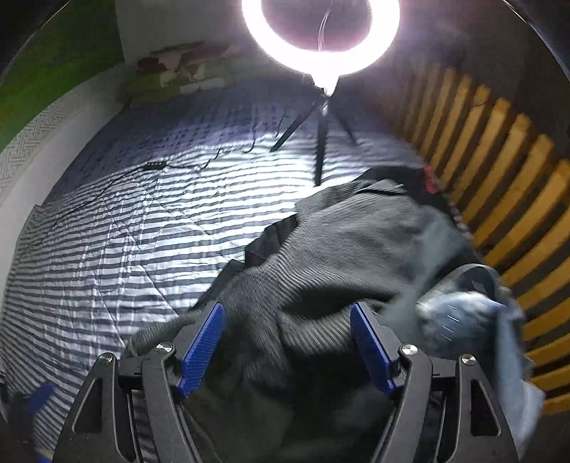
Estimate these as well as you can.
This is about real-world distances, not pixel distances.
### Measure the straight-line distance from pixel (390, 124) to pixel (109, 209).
77.6 cm.

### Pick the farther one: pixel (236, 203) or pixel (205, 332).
Pixel (236, 203).

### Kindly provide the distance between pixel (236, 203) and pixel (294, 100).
52.6 cm.

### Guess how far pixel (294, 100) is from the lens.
63.4 cm.

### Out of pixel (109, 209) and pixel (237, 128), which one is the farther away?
Pixel (237, 128).

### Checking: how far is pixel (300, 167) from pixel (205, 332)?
36.8 cm.

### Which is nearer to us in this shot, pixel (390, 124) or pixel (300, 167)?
Pixel (300, 167).

